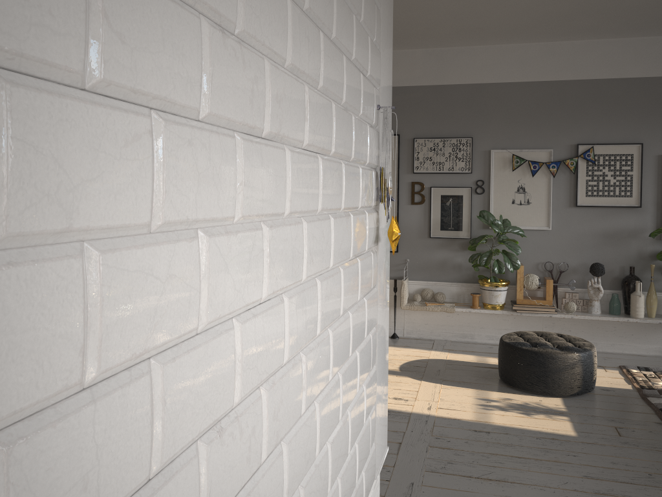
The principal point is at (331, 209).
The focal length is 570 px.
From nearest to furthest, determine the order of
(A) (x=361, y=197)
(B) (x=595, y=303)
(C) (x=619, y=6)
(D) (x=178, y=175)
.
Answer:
(D) (x=178, y=175)
(A) (x=361, y=197)
(C) (x=619, y=6)
(B) (x=595, y=303)

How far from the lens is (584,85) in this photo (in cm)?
553

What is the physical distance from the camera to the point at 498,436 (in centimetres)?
353

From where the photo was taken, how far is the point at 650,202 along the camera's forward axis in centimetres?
541

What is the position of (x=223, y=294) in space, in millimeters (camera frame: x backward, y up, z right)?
(-690, -102, -130)

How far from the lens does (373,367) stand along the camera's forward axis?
5.71 ft

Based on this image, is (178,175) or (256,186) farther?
(256,186)

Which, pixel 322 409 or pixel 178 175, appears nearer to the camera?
pixel 178 175

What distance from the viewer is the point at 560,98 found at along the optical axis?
220 inches

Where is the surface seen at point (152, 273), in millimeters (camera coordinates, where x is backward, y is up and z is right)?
(-539, -60, -168)

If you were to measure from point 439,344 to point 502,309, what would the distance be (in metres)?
0.71

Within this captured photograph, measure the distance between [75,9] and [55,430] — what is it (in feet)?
1.03

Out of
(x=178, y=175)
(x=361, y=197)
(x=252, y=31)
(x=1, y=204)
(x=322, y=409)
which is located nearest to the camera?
(x=1, y=204)

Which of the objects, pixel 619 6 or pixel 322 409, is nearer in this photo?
pixel 322 409

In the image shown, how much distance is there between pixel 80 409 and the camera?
447 millimetres

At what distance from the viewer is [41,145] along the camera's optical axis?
40cm

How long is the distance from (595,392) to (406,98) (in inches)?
128

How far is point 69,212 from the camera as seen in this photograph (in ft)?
1.41

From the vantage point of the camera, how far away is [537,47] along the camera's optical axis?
5.63m

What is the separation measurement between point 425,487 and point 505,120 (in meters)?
3.85

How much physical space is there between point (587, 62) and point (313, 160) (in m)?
5.29

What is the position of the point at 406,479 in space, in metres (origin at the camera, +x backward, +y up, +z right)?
(-2.98, -1.41, 0.39)

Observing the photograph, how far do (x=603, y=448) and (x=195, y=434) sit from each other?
3468 mm
